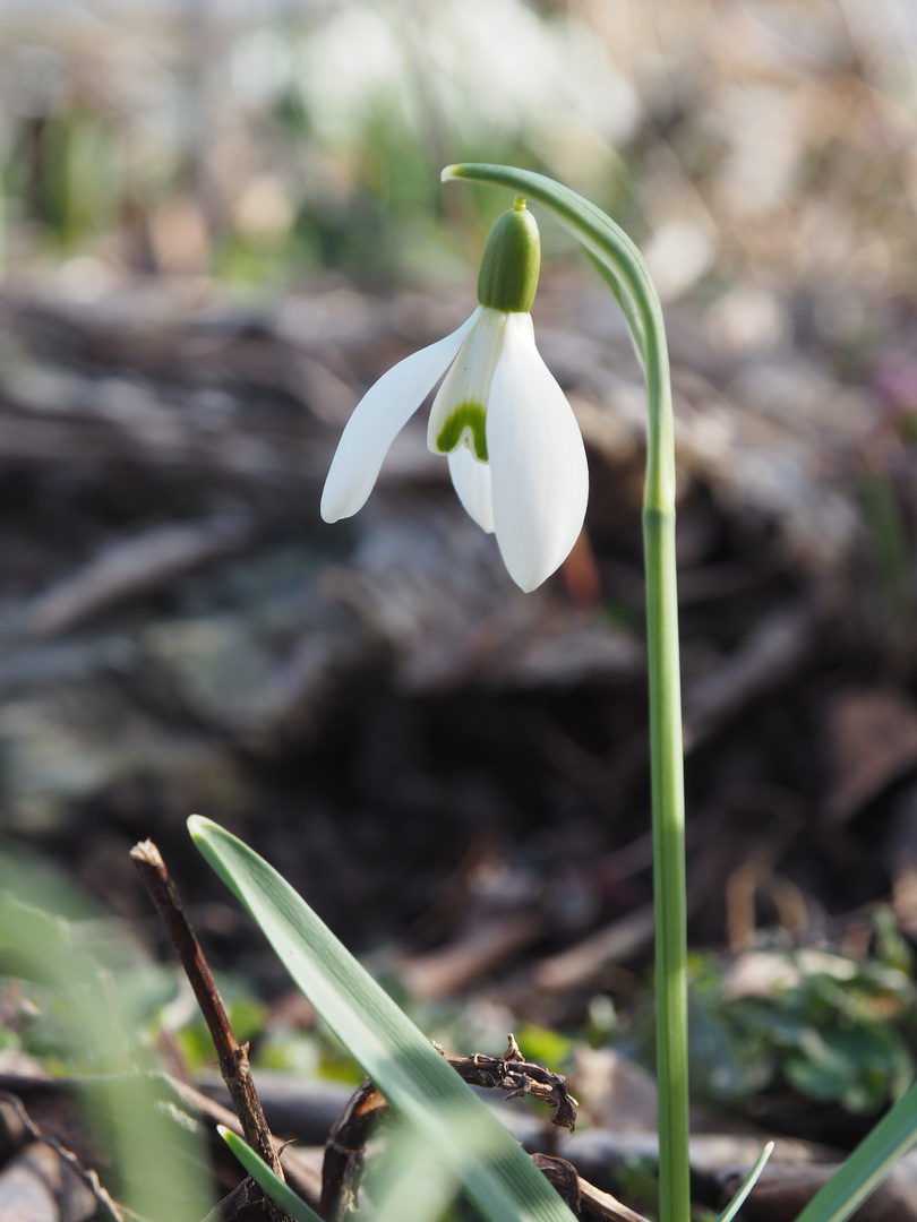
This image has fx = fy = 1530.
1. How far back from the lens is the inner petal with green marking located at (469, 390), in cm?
12.8 centimeters.
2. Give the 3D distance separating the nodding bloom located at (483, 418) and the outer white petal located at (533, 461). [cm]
1.1 centimeters.
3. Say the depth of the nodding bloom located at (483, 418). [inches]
5.1 inches.
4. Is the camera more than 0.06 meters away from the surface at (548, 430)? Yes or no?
Yes.
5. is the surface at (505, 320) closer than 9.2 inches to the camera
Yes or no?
Yes.
